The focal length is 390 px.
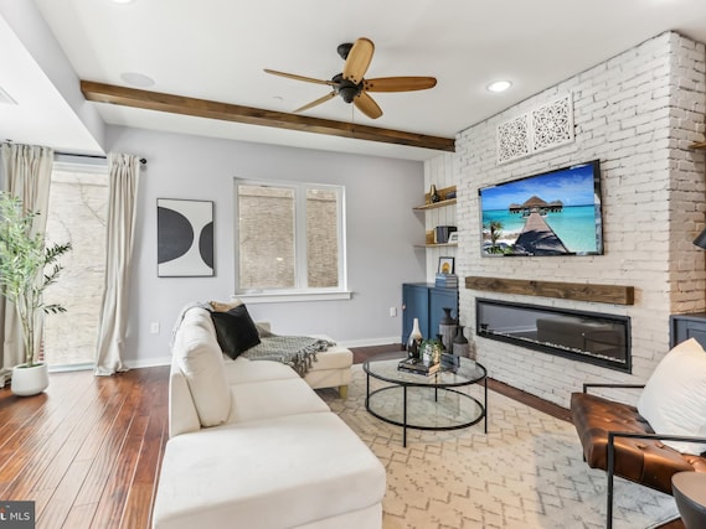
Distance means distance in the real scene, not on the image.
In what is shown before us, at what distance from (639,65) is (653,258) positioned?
1374 millimetres

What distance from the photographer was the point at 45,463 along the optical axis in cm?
226

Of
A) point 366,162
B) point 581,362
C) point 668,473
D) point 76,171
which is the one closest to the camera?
point 668,473

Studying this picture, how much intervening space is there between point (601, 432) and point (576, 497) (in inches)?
16.8

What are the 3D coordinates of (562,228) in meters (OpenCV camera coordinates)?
(1.75, -0.30, 3.29)

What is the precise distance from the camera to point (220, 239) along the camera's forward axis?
463cm

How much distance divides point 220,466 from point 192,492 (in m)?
0.17

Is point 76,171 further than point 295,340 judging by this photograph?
Yes

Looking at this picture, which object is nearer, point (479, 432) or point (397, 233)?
point (479, 432)

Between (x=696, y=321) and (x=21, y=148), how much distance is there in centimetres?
575

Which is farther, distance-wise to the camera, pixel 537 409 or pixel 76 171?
pixel 76 171

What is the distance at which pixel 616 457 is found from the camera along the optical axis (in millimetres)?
1685

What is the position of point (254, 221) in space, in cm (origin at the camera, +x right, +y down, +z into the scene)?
(-124, -55, 490)

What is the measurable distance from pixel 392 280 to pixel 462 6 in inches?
146

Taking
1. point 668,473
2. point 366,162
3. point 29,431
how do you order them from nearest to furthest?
1. point 668,473
2. point 29,431
3. point 366,162

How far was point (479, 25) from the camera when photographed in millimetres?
2592

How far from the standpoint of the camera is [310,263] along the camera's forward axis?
5.19 metres

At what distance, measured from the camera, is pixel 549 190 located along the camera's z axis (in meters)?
3.40

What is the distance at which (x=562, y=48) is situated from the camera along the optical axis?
2.87 m

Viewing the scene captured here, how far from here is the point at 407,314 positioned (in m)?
5.55

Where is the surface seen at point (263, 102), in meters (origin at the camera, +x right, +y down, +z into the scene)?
(-0.86, -1.56, 3.73)

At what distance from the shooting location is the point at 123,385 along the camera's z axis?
12.1 feet

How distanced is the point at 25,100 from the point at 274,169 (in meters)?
2.54
